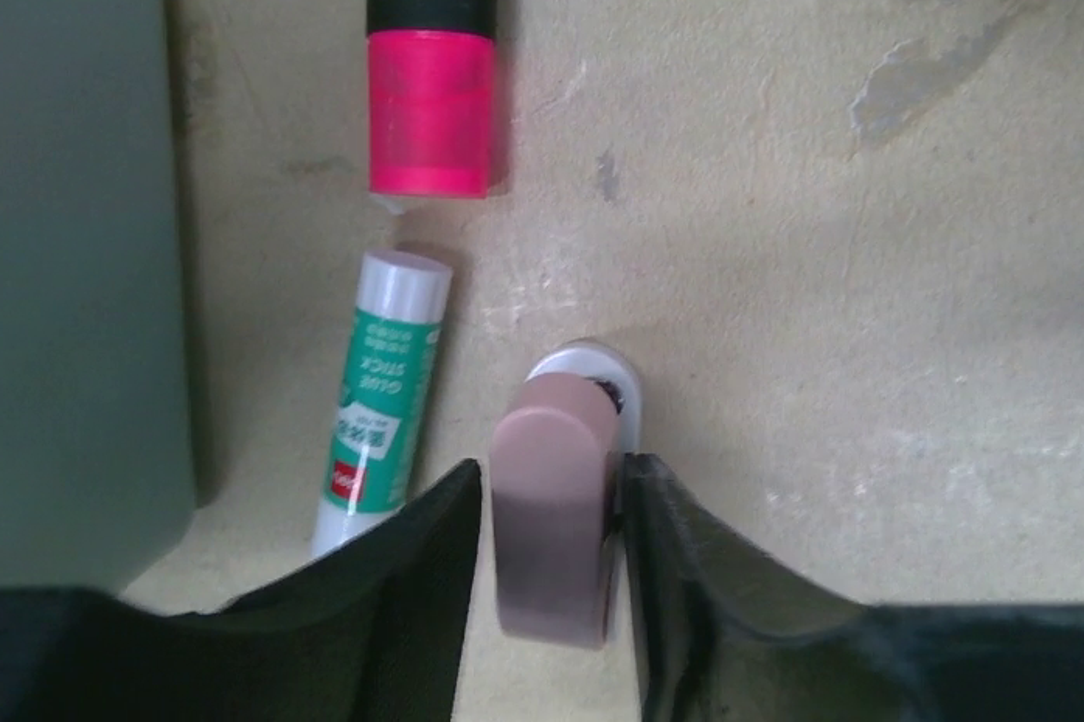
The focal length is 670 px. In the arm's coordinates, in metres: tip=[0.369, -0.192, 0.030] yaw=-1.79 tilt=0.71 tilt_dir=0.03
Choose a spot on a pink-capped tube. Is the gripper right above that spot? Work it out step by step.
Pink-capped tube: pixel (427, 109)
Going straight down, the gripper lands at: (562, 462)
Offset right in the picture ≈ -0.027 m
Offset up in the picture ≈ 0.075 m
Picture right, in the arm's axes = (cos(yaw), sin(yaw)) = (cos(-1.79), sin(-1.79)) = (-0.217, -0.976)
Picture up, in the arm's axes = (-sin(yaw), cos(yaw)) = (0.976, -0.217)
Move = offset right × picture right + offset up × picture up = -0.027 × (-0.217, -0.976) + 0.075 × (0.976, -0.217) = (0.079, 0.010) m
New position = tip + move = (0.369, -0.192) + (0.079, 0.010) = (0.448, -0.182) m
Length of the move = √(0.079² + 0.010²) = 0.080 m
Lined up (within 0.02 m)? 0.080 ≥ 0.02, so no
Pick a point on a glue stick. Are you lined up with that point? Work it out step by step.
Glue stick: pixel (385, 396)
Going straight down, the gripper lands at: (562, 462)
Offset right in the picture ≈ -0.040 m
Offset up in the picture ≈ 0.014 m
Picture right, in the arm's axes = (cos(yaw), sin(yaw)) = (cos(-1.79), sin(-1.79)) = (-0.217, -0.976)
Picture up, in the arm's axes = (-sin(yaw), cos(yaw)) = (0.976, -0.217)
Move = offset right × picture right + offset up × picture up = -0.040 × (-0.217, -0.976) + 0.014 × (0.976, -0.217) = (0.022, 0.036) m
New position = tip + move = (0.369, -0.192) + (0.022, 0.036) = (0.391, -0.156) m
Length of the move = √(0.022² + 0.036²) = 0.042 m
Lined up (within 0.02 m)? 0.042 ≥ 0.02, so no
